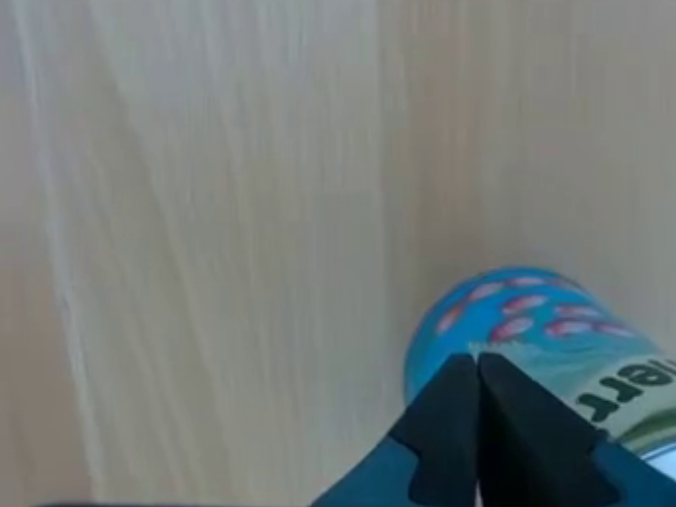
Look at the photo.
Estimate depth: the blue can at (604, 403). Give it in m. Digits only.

0.109

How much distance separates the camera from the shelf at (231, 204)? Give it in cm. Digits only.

17.5

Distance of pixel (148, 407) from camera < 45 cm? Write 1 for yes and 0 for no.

1

